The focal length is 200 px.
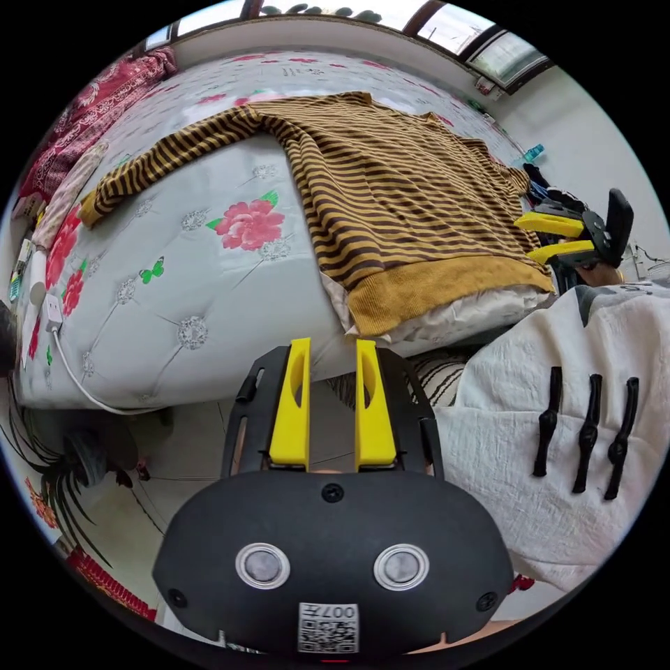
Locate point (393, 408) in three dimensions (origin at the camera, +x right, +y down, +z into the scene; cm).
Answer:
(2.3, 2.9, 7.8)

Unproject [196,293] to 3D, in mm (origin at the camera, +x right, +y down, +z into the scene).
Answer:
(-130, -43, 148)

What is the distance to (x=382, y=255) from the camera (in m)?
0.181

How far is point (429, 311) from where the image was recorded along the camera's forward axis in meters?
0.198

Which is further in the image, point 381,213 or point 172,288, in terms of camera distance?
point 381,213

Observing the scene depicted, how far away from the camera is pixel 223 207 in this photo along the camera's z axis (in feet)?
0.539

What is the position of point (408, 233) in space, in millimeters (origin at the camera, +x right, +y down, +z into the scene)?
(83, -126, 203)

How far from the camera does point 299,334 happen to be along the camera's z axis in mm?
169

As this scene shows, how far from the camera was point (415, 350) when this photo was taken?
0.720 ft

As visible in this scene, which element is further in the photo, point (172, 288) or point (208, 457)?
point (208, 457)

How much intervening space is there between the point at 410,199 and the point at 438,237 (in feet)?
0.205

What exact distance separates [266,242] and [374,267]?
10.7 cm

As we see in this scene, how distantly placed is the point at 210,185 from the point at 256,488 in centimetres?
28.9

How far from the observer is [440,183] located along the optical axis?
0.760 ft

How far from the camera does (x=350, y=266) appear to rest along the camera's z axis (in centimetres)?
17.1

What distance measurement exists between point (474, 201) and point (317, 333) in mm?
355

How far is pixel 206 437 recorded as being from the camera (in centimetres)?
70.5

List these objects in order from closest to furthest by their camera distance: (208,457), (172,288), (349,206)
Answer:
(172,288) → (349,206) → (208,457)

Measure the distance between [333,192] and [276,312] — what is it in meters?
0.146

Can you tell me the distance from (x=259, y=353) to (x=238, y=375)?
30mm

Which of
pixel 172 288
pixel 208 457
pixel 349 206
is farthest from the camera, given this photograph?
pixel 208 457

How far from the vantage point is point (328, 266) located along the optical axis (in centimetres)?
17.5
